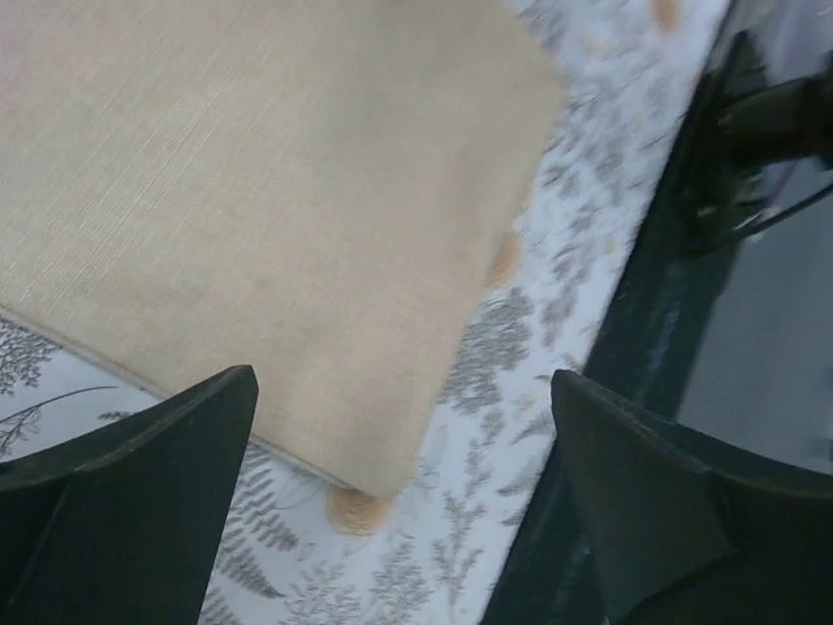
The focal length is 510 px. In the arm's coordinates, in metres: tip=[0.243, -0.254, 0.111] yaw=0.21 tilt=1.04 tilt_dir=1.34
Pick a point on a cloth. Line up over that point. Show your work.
Cloth: pixel (279, 185)
Going straight down, the gripper lands at: (285, 362)
Gap right in the image ≈ -0.006 m
Gap up in the image ≈ 0.075 m
Image right, in the arm's axes = (cos(yaw), sin(yaw)) = (cos(0.21), sin(0.21)) = (0.978, 0.208)
Image up, in the arm's axes = (-sin(yaw), cos(yaw)) = (-0.208, 0.978)
Move = gap right · image right + gap up · image up = -0.006 · (0.978, 0.208) + 0.075 · (-0.208, 0.978) = (-0.021, 0.072) m
New position = tip + move = (0.243, -0.254) + (-0.021, 0.072) = (0.222, -0.182) m
Distance to move = √((-0.021)² + 0.072²) = 0.075 m
Lined up before moving (within 0.02 m)? 0.075 ≥ 0.02, so no
